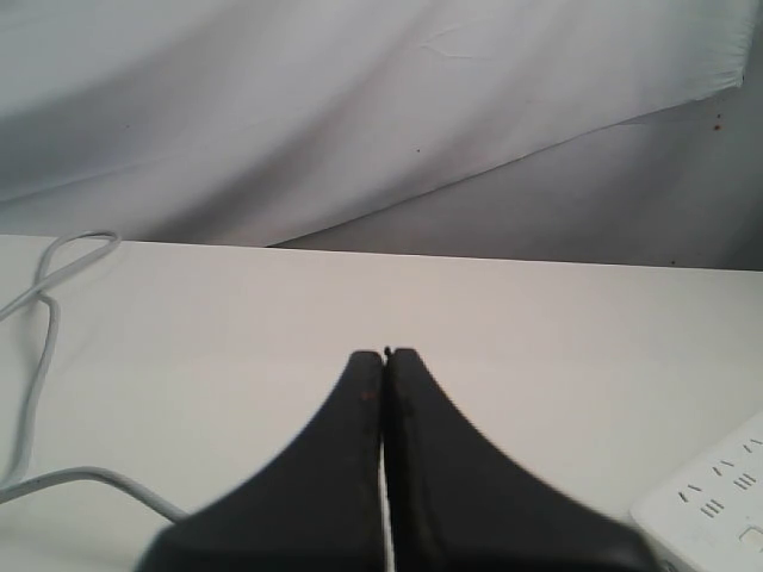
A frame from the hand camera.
What is the projected distance from the fingertips to the strip at (715,507) along the approach direction? No need to be exact. Answer: For the fingertips to be even with the strip at (715,507), the arm must advance 18 cm.
In the hand cam, gripper up or down to aim squarely at the strip at (715,507)? Answer: In the wrist camera image, pointing straight at the strip at (715,507) requires the gripper to move down.
Please report the left/right offset of the strip at (715,507) from the gripper. No need to be exact. Answer: Compared with the fingertips, the strip at (715,507) sits off to the side by 20 cm right.
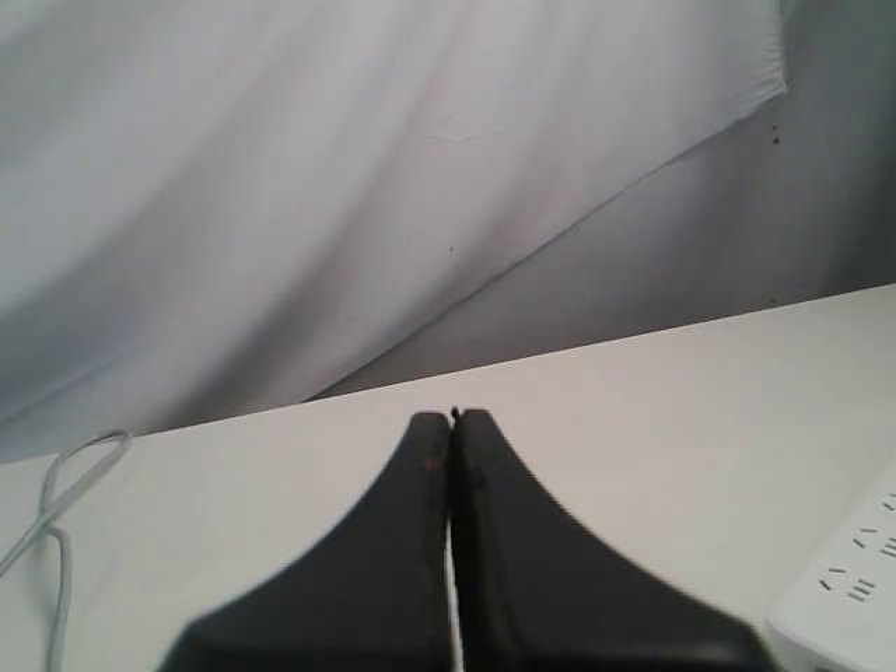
What is the projected distance from the fingertips to the power strip at (847,604) along the approach direction? No need to be exact. Answer: For the fingertips to be even with the power strip at (847,604), the arm must advance 17 cm.
In the hand cam, gripper up or down to aim squarely at the power strip at (847,604)? Answer: In the wrist camera image, pointing straight at the power strip at (847,604) requires the gripper to move down.
Please report the left/right offset of the power strip at (847,604) from the gripper. No need to be exact. Answer: Compared with the fingertips, the power strip at (847,604) sits off to the side by 20 cm right.
